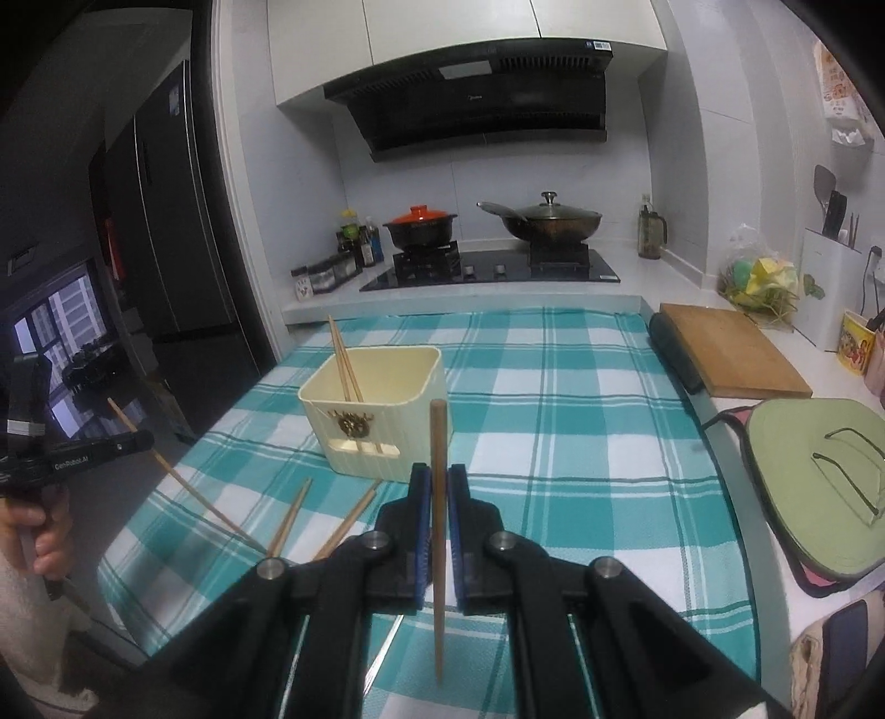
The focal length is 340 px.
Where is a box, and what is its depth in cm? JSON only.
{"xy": [399, 437], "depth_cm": 36.8}
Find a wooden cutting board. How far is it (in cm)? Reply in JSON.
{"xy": [725, 354], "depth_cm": 38.8}
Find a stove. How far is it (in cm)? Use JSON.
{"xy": [493, 271], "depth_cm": 96.7}
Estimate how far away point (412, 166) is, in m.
1.171
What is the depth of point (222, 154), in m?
0.665
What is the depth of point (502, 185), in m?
1.134
